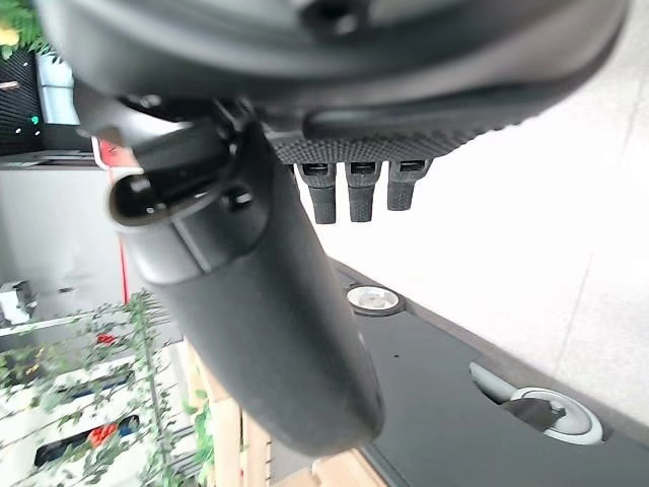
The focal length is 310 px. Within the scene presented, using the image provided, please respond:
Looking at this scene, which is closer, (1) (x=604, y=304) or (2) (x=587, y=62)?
(2) (x=587, y=62)

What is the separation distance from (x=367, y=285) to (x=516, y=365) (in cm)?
46.9

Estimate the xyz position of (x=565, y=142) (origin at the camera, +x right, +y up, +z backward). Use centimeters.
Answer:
(42.1, 19.3, -53.0)

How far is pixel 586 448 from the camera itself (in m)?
0.472

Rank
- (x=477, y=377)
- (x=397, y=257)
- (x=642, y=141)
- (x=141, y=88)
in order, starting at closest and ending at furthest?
(x=141, y=88) → (x=642, y=141) → (x=477, y=377) → (x=397, y=257)

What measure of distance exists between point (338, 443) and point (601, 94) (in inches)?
26.19

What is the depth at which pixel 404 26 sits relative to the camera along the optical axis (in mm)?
41

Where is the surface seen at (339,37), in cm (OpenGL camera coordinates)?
(0.2, 3.0, -4.2)

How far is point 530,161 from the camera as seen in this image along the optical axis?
57.9 cm

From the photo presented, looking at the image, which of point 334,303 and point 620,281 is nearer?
point 334,303

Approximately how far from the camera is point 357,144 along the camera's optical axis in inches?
3.14

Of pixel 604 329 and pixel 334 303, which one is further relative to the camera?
pixel 604 329

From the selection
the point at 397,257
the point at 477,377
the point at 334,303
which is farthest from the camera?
the point at 397,257

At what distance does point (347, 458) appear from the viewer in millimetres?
466

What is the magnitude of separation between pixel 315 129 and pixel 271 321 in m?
0.039

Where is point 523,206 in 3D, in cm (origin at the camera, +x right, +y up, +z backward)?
(39.3, 9.2, -60.0)

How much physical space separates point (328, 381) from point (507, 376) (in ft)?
2.329

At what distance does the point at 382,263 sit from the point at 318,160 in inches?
34.65

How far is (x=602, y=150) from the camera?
1.604 ft

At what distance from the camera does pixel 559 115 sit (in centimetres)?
53.1

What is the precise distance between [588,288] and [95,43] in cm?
70.2

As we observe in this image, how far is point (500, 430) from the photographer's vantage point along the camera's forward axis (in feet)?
1.654

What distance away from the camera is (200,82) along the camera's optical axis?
4.6 cm
